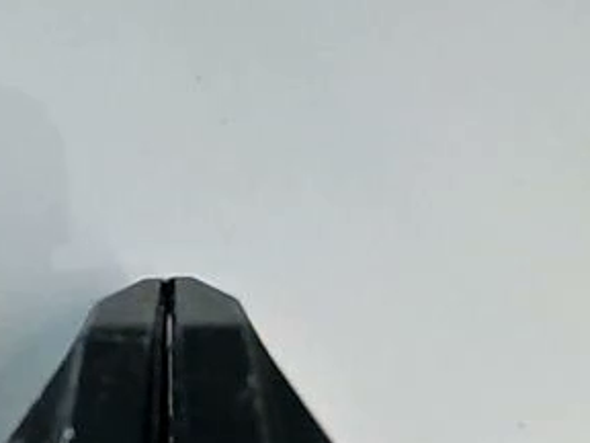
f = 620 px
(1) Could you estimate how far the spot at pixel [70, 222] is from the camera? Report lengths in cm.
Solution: 9.8 cm
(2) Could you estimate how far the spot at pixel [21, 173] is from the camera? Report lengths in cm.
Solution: 9.7 cm
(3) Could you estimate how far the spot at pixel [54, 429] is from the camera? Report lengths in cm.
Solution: 6.3 cm
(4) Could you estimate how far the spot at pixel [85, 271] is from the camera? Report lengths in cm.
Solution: 9.5 cm
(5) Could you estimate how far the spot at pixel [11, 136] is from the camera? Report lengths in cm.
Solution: 9.9 cm
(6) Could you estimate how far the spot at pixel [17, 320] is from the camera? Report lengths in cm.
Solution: 8.7 cm
